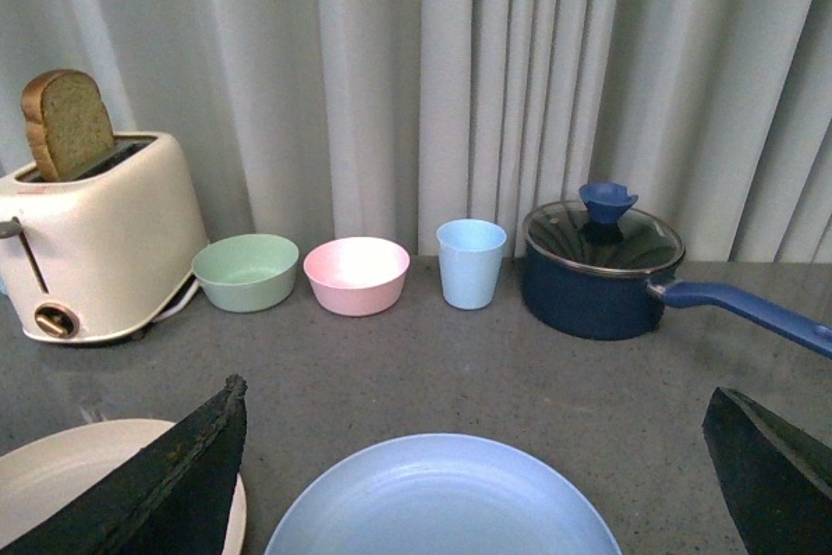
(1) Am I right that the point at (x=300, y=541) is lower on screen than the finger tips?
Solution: yes
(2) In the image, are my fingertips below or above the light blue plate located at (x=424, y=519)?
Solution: above
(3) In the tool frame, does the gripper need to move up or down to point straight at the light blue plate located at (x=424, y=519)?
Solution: down
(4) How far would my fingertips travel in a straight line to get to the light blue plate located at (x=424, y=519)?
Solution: about 12.7 inches
